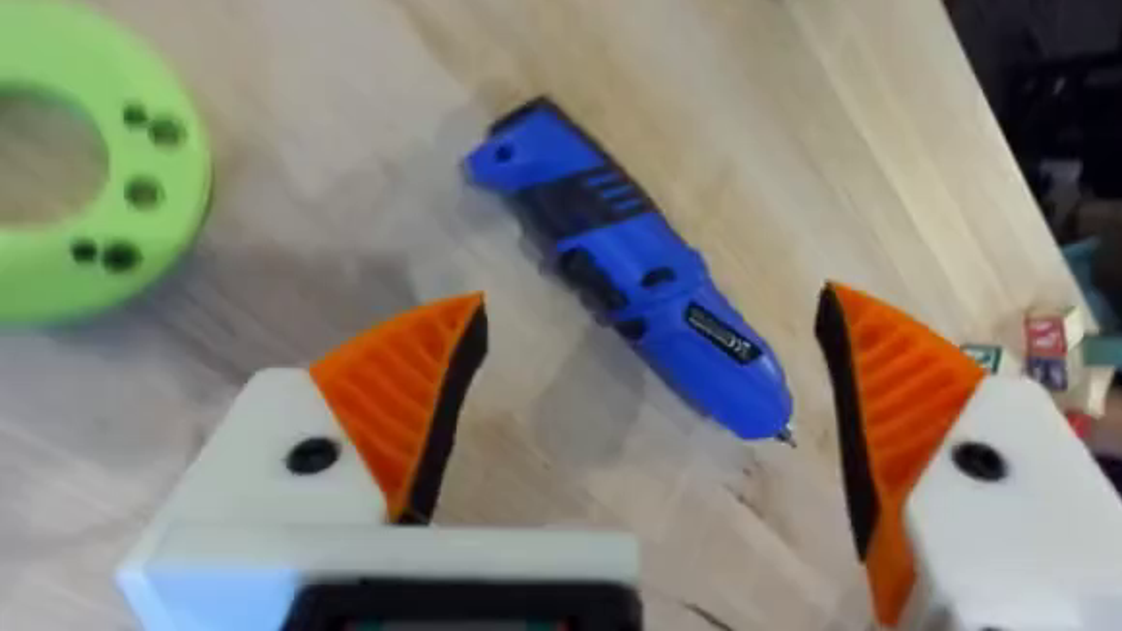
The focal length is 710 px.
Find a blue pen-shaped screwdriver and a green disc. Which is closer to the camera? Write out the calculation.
Blue pen-shaped screwdriver: pixel (629, 273), depth: about 29.0 cm
Green disc: pixel (97, 179), depth: about 21.0 cm
Comparison: 21.0 < 29.0
Answer: green disc
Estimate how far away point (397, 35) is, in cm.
26.8
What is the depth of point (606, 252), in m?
0.286
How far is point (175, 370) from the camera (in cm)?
23.0
